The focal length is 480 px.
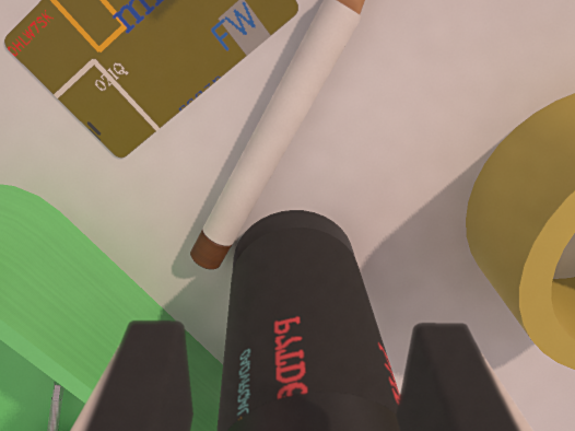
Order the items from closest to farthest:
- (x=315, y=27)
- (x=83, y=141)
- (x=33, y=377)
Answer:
1. (x=315, y=27)
2. (x=83, y=141)
3. (x=33, y=377)

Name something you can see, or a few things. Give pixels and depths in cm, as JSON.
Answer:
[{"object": "marker", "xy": [284, 113], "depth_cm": 16.5}, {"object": "card", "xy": [147, 38], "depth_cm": 16.4}, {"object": "bin", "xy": [44, 318], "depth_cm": 15.5}, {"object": "bottle", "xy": [304, 365], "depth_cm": 12.0}]

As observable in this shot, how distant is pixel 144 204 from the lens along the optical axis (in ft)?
0.631

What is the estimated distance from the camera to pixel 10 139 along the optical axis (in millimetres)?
178

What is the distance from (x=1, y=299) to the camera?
0.145 metres

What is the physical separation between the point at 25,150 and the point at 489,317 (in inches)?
8.34

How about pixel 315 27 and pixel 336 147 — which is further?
pixel 336 147

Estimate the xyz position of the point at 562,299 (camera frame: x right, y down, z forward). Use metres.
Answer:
(0.117, 0.035, 0.205)

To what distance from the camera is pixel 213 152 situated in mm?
184

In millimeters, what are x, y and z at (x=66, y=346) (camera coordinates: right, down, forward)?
(-72, 43, 156)

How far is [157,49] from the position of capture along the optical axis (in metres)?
0.165

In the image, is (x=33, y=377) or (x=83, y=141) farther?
(x=33, y=377)

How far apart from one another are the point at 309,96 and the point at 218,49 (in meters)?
0.036

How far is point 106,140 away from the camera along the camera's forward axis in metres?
0.179

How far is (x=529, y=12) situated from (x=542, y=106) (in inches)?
1.37

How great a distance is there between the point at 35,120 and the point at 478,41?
0.526 feet

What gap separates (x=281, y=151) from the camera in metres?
0.173

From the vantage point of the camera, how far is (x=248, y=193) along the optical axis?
17.8cm
